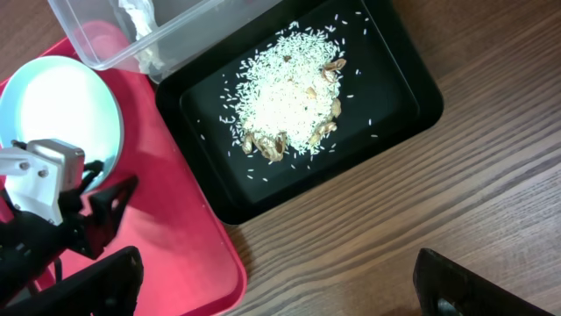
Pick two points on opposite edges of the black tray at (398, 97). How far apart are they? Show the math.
True size ≈ 27.3 cm
Edges: (184, 155), (407, 36)
Apparent size = √((407 - 184)² + (155 - 36)²) = 253 px
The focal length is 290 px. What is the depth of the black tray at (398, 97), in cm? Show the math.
Distance = focal length × true size / apparent size = 290 × 27.3 / 253 = 31.3 cm
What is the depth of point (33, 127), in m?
0.39
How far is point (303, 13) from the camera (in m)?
0.32
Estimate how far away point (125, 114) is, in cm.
37.3
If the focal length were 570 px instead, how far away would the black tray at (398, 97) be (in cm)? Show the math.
Distance = focal length × true size / apparent size = 570 × 27.3 / 253 = 61.5 cm
